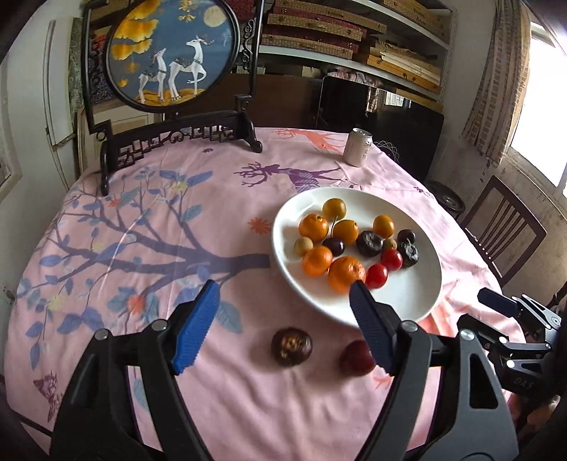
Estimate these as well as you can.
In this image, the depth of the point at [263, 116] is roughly 108 cm.
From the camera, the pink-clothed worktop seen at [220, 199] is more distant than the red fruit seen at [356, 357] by 18 cm.
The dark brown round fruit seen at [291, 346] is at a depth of 18 cm.
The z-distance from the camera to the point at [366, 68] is 100 cm.
